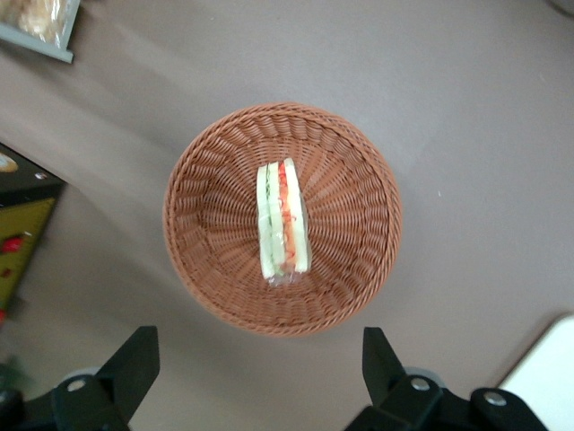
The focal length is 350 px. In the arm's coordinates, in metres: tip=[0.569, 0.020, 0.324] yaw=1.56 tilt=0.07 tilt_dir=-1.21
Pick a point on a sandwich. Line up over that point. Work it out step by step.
Sandwich: at (283, 218)
Where the gripper would land: (289, 231)
Offset right in the picture ≈ -0.006 m
Offset up in the picture ≈ 0.013 m
Picture right, in the arm's axes = (cos(yaw), sin(yaw)) = (cos(1.56), sin(1.56)) = (0.011, 1.000)
Picture up, in the arm's axes = (-sin(yaw), cos(yaw)) = (-1.000, 0.011)
Move = offset right × picture right + offset up × picture up = -0.006 × (0.011, 1.000) + 0.013 × (-1.000, 0.011) = (-0.013, -0.006) m
Target = tip + move = (0.569, 0.020) + (-0.013, -0.006) = (0.556, 0.014) m
Distance to move = √((-0.013)² + (-0.006)²) = 0.014 m
Lined up before the move (within 0.02 m)? 0.014 < 0.02, so yes
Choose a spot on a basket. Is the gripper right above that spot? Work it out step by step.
Basket: at (359, 143)
Where the gripper would land: (289, 231)
Offset right in the picture ≈ 0.079 m
Offset up in the picture ≈ 0.093 m
Picture right, in the arm's axes = (cos(yaw), sin(yaw)) = (cos(1.56), sin(1.56)) = (0.011, 1.000)
Picture up, in the arm's axes = (-sin(yaw), cos(yaw)) = (-1.000, 0.011)
Move = offset right × picture right + offset up × picture up = 0.079 × (0.011, 1.000) + 0.093 × (-1.000, 0.011) = (-0.092, 0.080) m
Target = tip + move = (0.569, 0.020) + (-0.092, 0.080) = (0.477, 0.100) m
Distance to move = √((-0.092)² + 0.080²) = 0.122 m
Lined up (within 0.02 m)? 0.122 ≥ 0.02, so no
